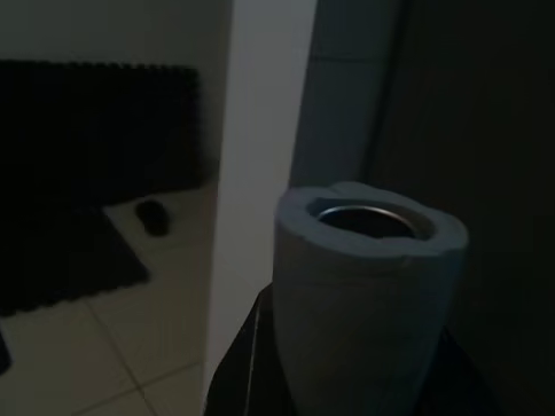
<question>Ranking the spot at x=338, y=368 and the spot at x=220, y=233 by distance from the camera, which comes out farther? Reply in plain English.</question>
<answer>The spot at x=220, y=233 is the farther one.</answer>
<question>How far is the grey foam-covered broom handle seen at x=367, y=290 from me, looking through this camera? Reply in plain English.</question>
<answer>Approximately 5.7 cm.</answer>
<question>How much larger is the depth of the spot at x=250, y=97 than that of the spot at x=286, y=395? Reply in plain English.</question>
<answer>By about 48.2 cm.</answer>
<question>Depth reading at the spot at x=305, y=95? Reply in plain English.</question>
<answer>About 48.9 cm.</answer>
